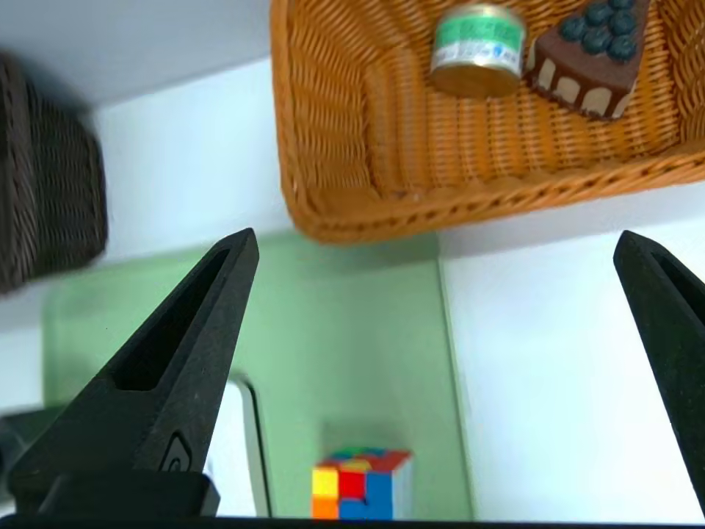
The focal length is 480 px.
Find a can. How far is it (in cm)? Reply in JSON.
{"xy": [482, 31], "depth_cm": 29.7}
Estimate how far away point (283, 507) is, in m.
0.373
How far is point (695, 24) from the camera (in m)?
0.301
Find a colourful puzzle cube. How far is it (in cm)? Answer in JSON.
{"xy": [361, 480], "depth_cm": 30.3}
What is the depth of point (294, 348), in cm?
38.6
